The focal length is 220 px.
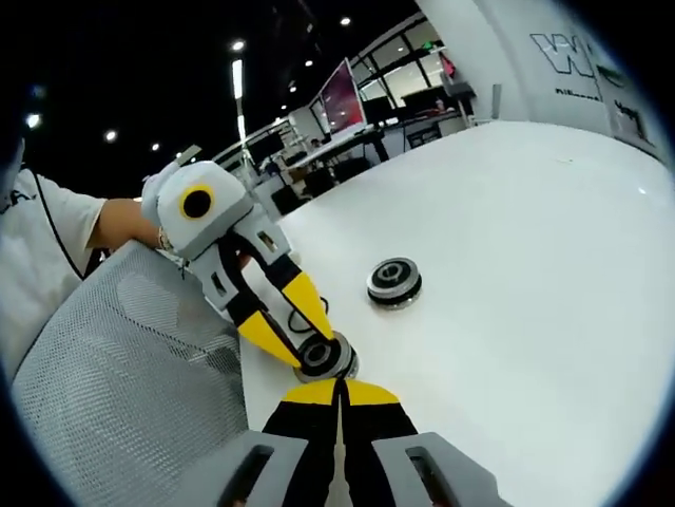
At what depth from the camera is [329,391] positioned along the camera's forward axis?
0.287 ft

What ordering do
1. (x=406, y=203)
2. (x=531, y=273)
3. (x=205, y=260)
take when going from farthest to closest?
(x=406, y=203) → (x=205, y=260) → (x=531, y=273)

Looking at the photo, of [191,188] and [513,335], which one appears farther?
[191,188]

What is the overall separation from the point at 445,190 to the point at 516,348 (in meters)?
0.247

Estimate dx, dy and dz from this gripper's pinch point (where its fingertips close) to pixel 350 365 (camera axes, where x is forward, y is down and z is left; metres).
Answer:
(0.002, -0.001, -0.002)

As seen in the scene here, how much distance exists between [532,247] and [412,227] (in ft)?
0.441

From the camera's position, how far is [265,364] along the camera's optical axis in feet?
0.566

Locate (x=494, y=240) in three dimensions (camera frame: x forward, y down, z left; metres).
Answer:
(0.165, -0.023, -0.137)

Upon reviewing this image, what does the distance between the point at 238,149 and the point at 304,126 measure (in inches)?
58.98

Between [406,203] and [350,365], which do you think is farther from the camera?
[406,203]

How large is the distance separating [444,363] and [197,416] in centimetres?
19.8

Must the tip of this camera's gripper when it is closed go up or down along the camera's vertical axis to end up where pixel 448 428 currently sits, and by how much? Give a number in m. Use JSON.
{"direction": "down", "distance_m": 0.019}

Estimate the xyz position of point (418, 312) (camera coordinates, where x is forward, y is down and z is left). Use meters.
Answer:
(0.150, 0.033, -0.055)

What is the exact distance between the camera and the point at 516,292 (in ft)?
0.388

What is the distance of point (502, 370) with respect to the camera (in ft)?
0.290

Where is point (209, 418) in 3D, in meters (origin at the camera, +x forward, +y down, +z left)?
(0.137, 0.134, 0.115)

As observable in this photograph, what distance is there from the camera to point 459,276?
157 millimetres

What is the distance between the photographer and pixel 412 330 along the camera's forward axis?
5.56 inches

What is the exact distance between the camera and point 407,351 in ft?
0.426

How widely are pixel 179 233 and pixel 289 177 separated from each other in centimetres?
371.4

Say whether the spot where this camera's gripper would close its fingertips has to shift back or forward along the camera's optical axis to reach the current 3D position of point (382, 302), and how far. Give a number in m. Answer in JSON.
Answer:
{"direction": "forward", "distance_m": 0.039}

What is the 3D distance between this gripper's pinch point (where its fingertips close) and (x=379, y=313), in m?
0.055

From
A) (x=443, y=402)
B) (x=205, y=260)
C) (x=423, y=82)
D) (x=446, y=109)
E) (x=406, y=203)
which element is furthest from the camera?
(x=423, y=82)

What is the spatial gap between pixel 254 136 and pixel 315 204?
4676 millimetres

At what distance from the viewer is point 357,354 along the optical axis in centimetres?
14.6

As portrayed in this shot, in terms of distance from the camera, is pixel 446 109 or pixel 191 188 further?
pixel 446 109

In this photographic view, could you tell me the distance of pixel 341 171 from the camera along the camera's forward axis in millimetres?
2391
